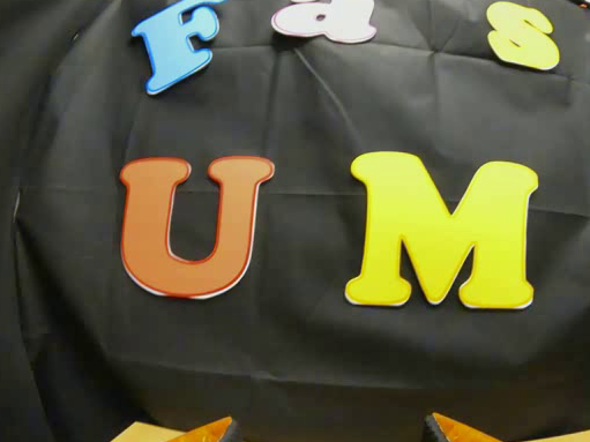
more distant of pixel 52,298 / pixel 514,257 - pixel 52,298
pixel 36,160 behind pixel 411,111 (depth) - 10 cm
pixel 409,239 depth (from camera) - 61 cm
distance between pixel 52,298 and pixel 411,111 - 87 cm
depth of pixel 320,115 - 66 cm
pixel 446,311 range from camera - 58 cm
